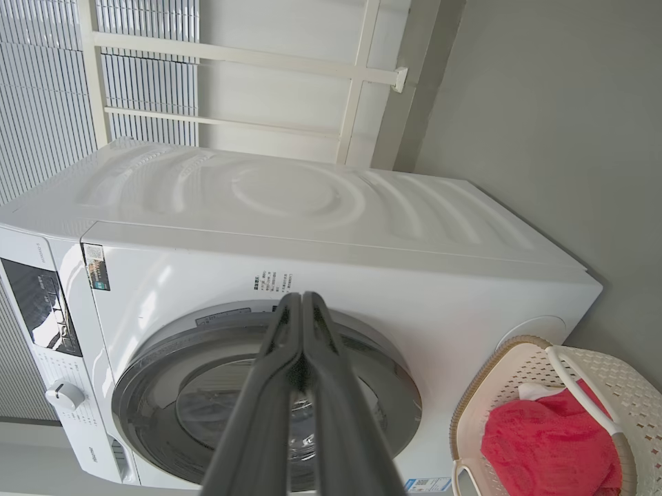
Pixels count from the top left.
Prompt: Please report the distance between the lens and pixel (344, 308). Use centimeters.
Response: 45.5

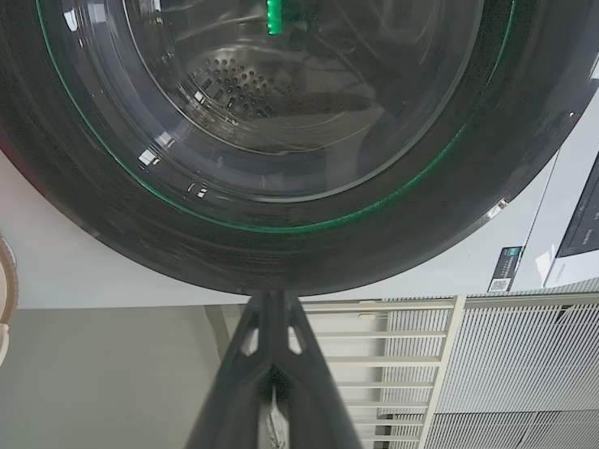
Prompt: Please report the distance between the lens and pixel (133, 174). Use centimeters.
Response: 37.2

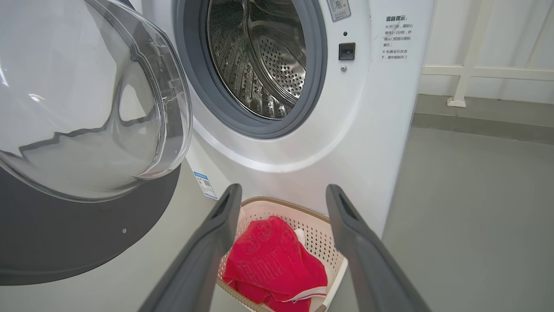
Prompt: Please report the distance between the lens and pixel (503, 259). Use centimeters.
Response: 47.9

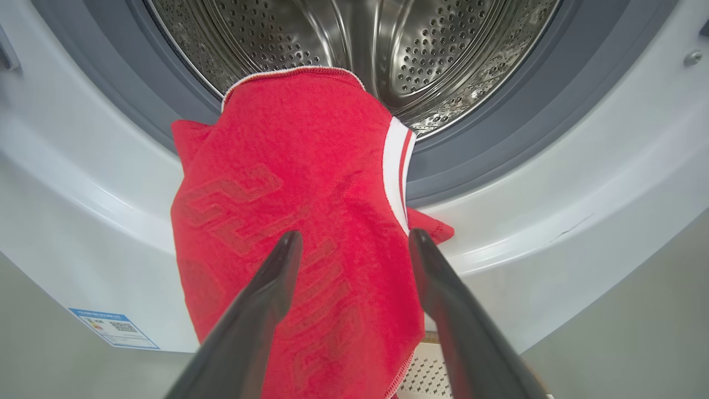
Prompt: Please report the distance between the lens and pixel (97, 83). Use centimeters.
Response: 17.4

